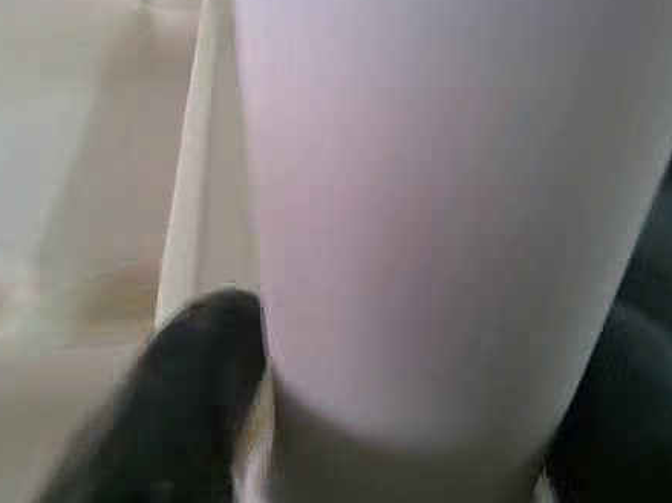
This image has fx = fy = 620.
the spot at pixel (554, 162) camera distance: 50 millimeters
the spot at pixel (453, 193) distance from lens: 51 millimeters
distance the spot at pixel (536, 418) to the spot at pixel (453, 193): 27 millimeters
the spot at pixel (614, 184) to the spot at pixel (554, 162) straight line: 6 millimeters
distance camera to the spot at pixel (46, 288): 189 millimeters
